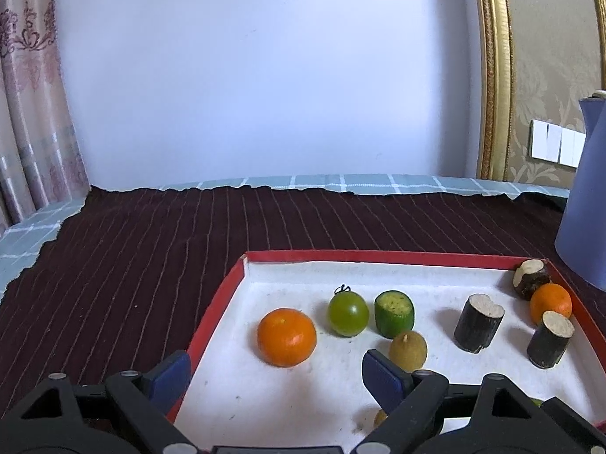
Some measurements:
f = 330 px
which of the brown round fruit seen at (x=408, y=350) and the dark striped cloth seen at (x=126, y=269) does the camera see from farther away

That's the dark striped cloth.

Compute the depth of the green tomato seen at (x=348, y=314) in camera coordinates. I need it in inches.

Close to 9.4 in.

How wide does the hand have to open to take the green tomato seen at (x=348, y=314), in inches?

Close to 1.4 in.

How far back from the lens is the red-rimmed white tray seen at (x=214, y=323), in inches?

I'd say 9.6 in.

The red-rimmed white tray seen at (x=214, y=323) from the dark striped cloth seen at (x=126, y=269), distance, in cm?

I'd say 18.8 cm.

